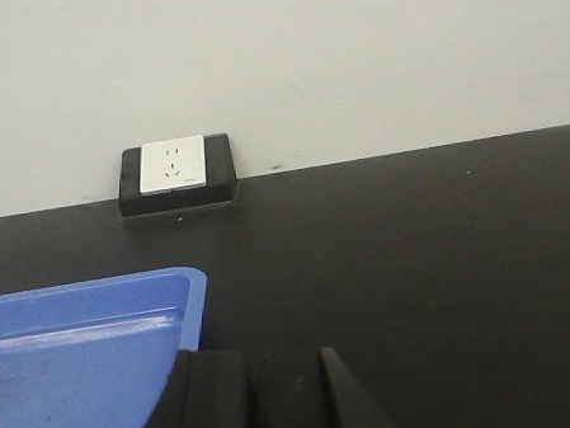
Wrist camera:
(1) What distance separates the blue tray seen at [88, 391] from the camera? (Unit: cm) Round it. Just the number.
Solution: 45
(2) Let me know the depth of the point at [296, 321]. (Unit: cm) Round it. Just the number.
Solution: 50
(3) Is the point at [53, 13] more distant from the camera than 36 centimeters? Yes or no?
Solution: Yes.
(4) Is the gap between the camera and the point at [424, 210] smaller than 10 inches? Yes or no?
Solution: No.
